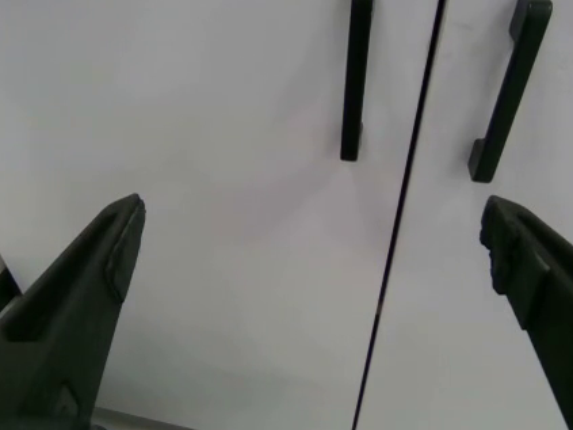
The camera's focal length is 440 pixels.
As for the point at (155, 14) and the point at (495, 369), the farther away is the point at (495, 369).
From the lens, the point at (474, 320) is about 34.0 centimetres away.
The distance separating the point at (155, 14) and the point at (495, 369) is roughly 37.0 centimetres.
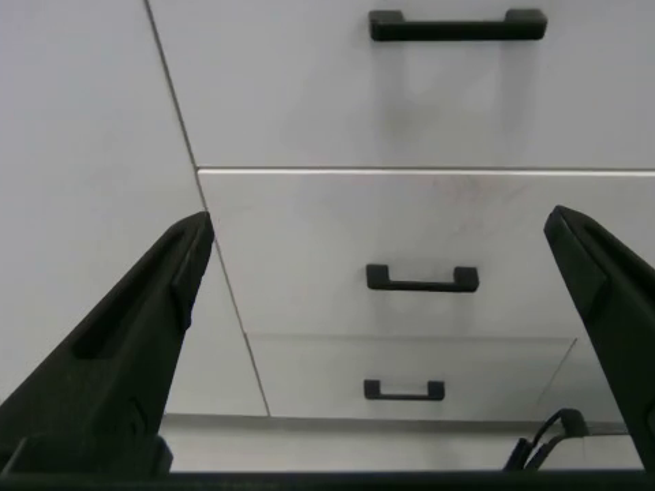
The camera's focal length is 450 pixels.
As for the point at (425, 448) and the point at (145, 403), the farther away is the point at (425, 448).
From the lens, the point at (538, 33) is about 25.7 centimetres away.
The distance separating the point at (580, 269) and the point at (535, 413) is roughly 58.1 centimetres.
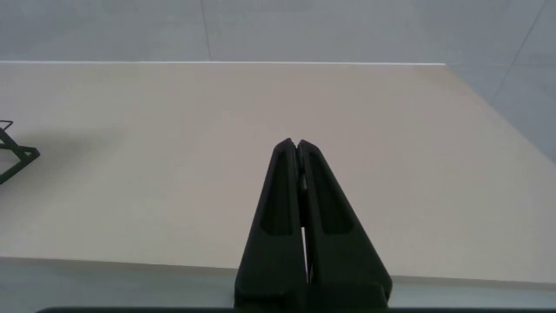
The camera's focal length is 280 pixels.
As for the point at (528, 121) and the point at (463, 112), the farther away is the point at (528, 121).
From the lens, the point at (530, 218) is about 36.5 centimetres away.
The distance separating the point at (463, 112) and the point at (235, 22) is roughly 54.6 centimetres.
